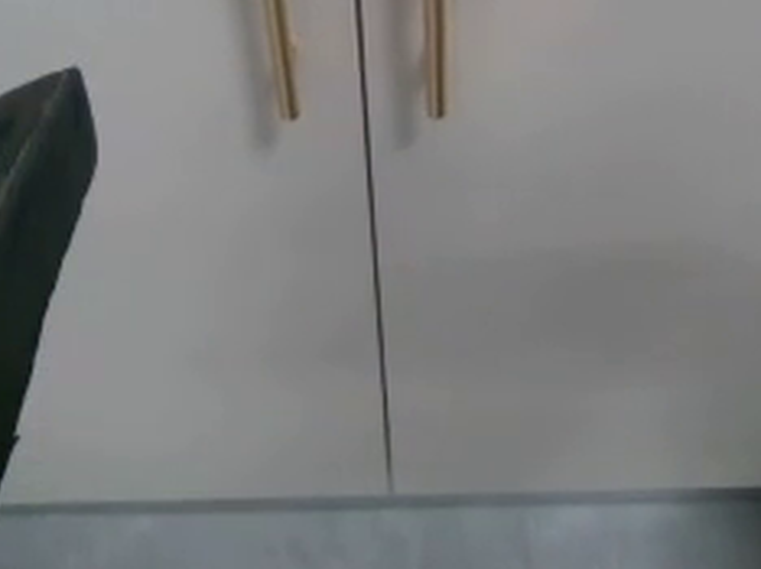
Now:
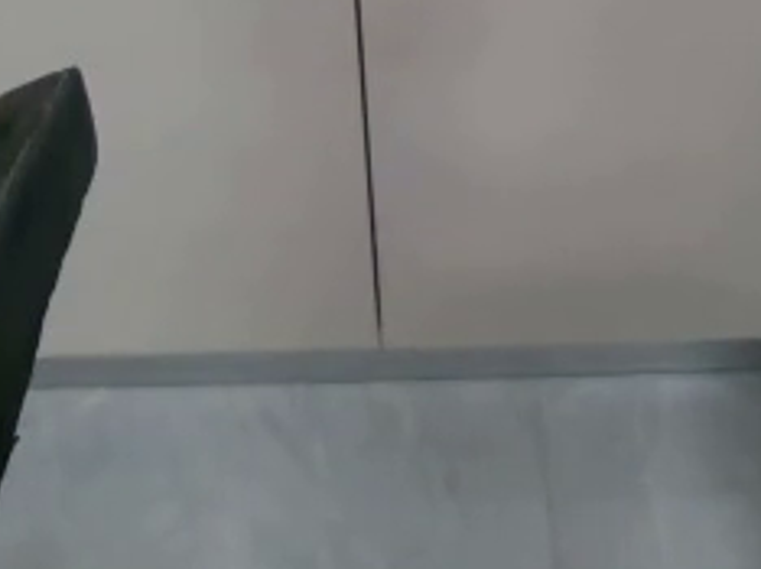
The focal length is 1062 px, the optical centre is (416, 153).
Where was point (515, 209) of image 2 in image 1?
[505, 397]
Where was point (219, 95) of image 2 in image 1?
[260, 322]
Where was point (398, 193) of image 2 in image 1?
[407, 386]
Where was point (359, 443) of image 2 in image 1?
[371, 564]
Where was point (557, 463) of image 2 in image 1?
out of view
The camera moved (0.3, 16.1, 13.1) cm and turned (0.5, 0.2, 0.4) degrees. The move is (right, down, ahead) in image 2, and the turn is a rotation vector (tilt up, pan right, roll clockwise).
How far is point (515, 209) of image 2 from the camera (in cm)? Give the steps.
In image 1: (505, 397)
Lens distortion: small
Without the rotation = (505, 397) rotated by (-0.5, -0.2, -0.4) degrees = (503, 406)
Parallax in y = 406 - 209 = 197 px
Pixels from centre = 406 - 153 = 253 px
Depth = (focal length × move down - pixels from centre × move ahead) / parallax = (1062 × 16.1 - 253 × 13.1) / 197 = (17098.2 - 3314.3) / 197 = 13783.9 / 197 = 70.0 cm
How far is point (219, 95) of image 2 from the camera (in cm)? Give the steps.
In image 1: (260, 322)
Lens distortion: small
Without the rotation = (260, 322) rotated by (-0.5, -0.2, -0.4) degrees = (257, 333)
Parallax in y = 333 - 95 = 238 px
Pixels from centre = 333 - 153 = 180 px
Depth = (focal length × move down - pixels from centre × move ahead) / parallax = (1062 × 16.1 - 180 × 13.1) / 238 = (17098.2 - 2358) / 238 = 14740.2 / 238 = 61.9 cm
